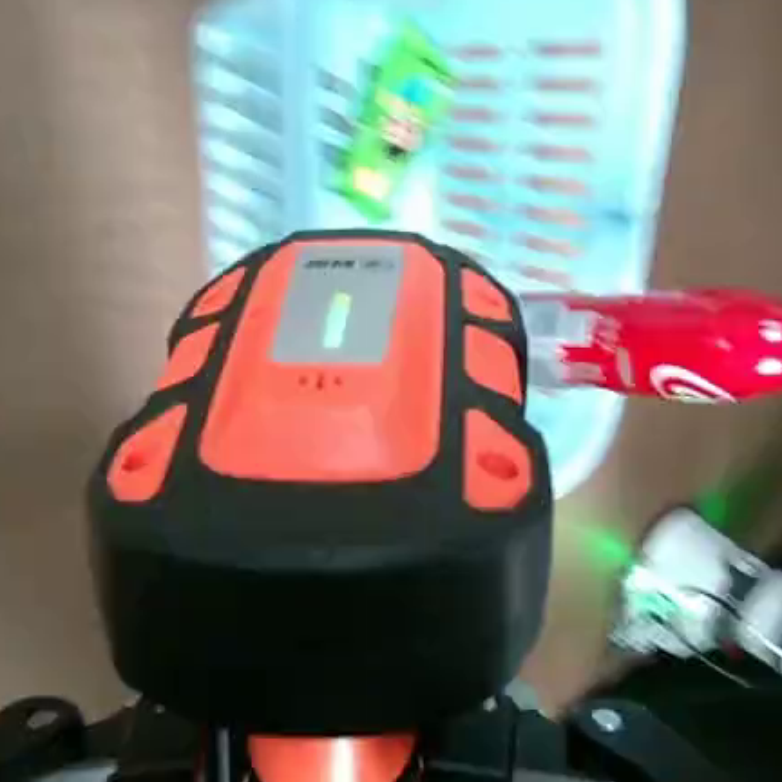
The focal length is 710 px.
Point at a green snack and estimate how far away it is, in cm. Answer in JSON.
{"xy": [408, 96], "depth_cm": 47.3}
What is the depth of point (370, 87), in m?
0.453
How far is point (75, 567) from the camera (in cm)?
47.8
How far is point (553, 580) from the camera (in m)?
0.816
